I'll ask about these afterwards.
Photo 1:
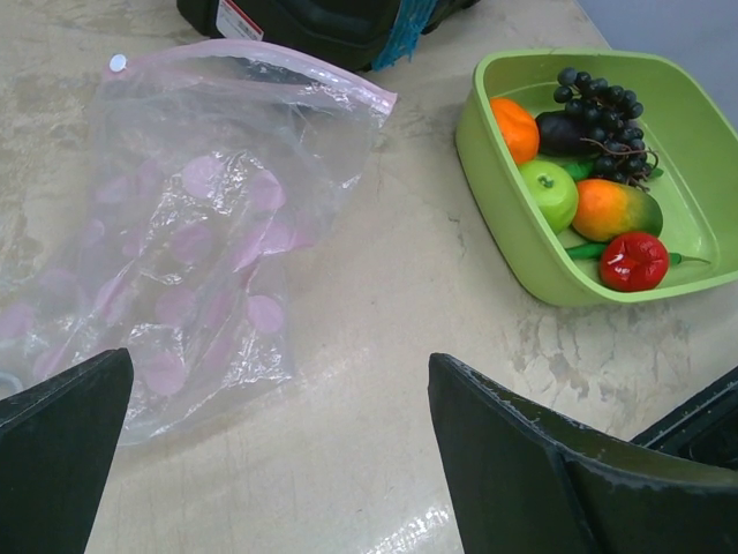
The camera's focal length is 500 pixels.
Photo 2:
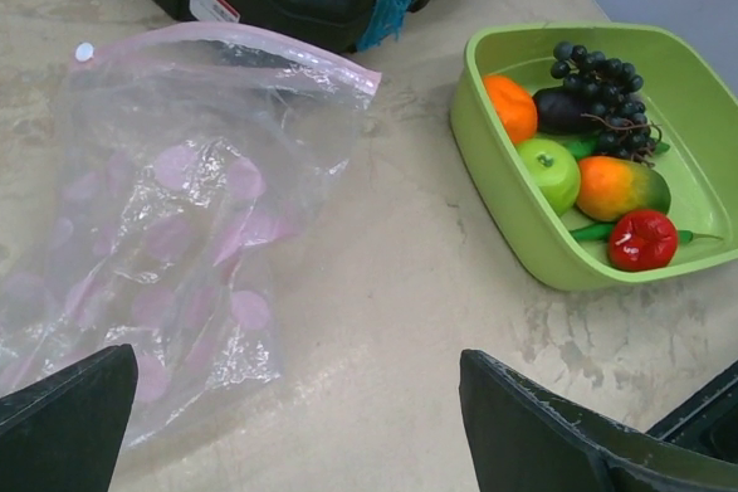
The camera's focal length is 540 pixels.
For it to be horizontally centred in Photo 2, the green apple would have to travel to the left.
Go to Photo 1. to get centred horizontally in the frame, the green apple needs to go left.
